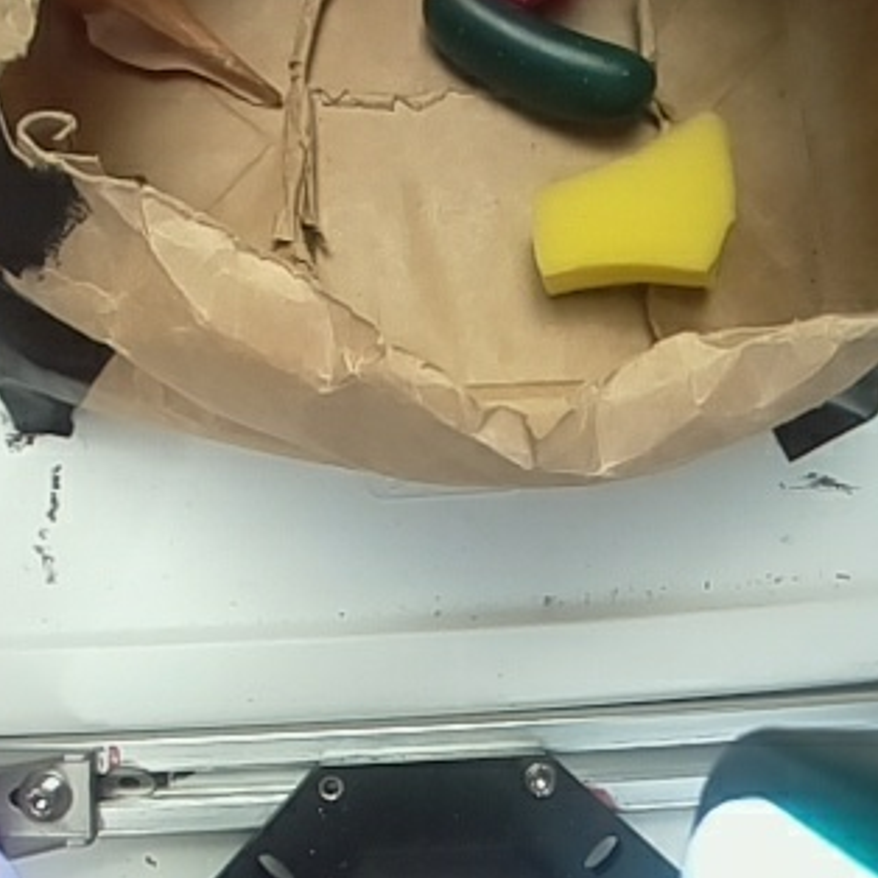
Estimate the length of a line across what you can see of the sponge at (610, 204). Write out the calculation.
True size ≈ 5.1 cm
Opposite edges: (535, 209), (733, 198)
Apparent size = √((733 − 535)² + (209 − 198)²) = 198 px
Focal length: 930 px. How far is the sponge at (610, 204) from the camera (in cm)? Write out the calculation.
Distance = focal length × true size ÷ apparent size = 930 × 5.1 ÷ 198 = 24.0 cm
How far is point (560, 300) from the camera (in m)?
0.278
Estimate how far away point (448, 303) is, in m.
0.279
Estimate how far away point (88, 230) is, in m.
0.165
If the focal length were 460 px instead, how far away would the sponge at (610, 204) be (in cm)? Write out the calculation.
Distance = focal length × true size ÷ apparent size = 460 × 5.1 ÷ 198 = 11.8 cm
